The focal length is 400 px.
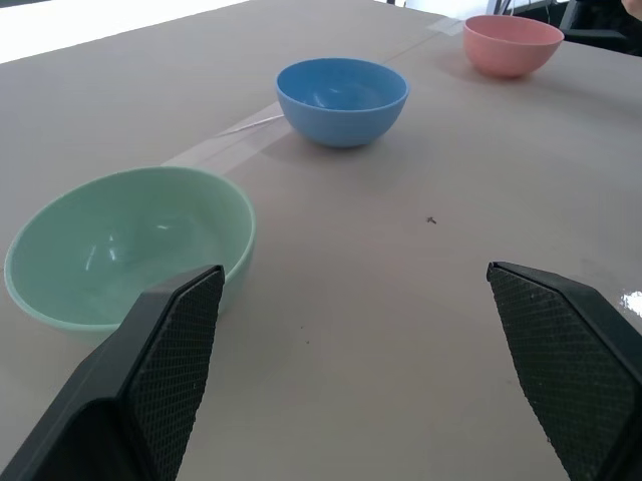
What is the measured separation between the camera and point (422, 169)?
14.92 inches

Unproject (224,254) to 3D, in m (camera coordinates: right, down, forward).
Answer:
(-0.065, 0.008, 0.265)

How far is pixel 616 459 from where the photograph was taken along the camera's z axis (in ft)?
0.202

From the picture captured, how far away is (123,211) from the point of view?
0.275m

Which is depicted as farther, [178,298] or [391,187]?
[391,187]

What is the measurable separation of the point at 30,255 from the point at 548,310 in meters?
0.254

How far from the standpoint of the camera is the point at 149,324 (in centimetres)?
6.8

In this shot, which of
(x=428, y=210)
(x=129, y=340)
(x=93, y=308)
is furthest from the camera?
(x=428, y=210)

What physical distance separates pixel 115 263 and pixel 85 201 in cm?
4.4

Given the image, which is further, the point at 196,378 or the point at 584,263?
the point at 584,263

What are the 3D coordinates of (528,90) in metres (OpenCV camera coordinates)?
(0.277, -0.204, 0.525)

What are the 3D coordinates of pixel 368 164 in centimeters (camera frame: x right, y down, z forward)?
(4.6, -7.5, 38.2)

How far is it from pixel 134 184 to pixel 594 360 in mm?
275

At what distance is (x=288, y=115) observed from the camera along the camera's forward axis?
0.376 meters

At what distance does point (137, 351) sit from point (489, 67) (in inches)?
23.76

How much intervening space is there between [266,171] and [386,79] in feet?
0.522

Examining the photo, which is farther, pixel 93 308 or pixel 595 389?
pixel 93 308

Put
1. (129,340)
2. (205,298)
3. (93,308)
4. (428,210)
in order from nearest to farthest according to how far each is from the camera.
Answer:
(129,340) → (205,298) → (93,308) → (428,210)

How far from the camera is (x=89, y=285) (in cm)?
24.6

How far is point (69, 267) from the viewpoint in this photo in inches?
9.56

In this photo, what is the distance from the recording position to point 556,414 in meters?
0.075

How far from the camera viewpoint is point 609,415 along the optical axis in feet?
0.204

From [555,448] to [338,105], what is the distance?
41.6cm
